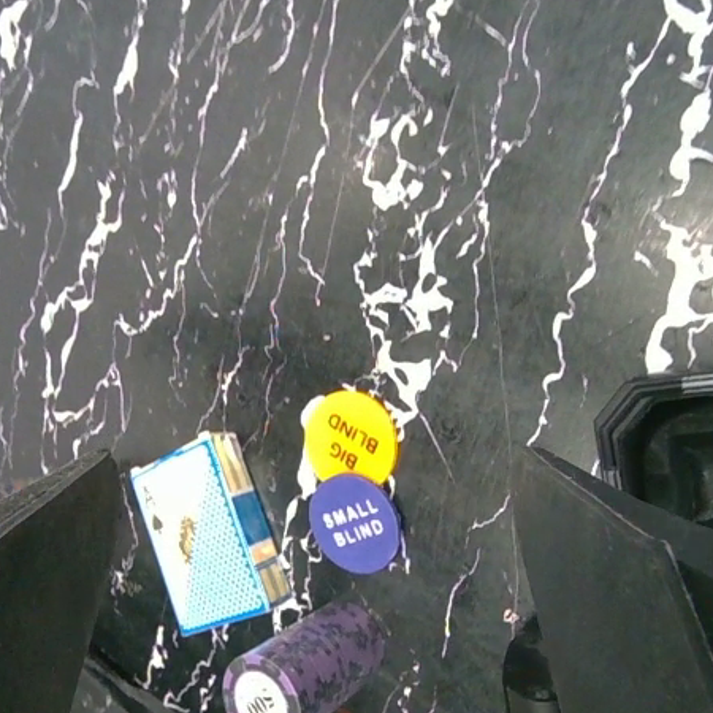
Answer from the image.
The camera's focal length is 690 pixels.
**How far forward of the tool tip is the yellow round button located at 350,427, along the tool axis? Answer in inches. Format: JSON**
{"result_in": 4.0}

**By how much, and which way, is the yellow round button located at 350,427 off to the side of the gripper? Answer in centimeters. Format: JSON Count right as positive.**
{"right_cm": 2.1}

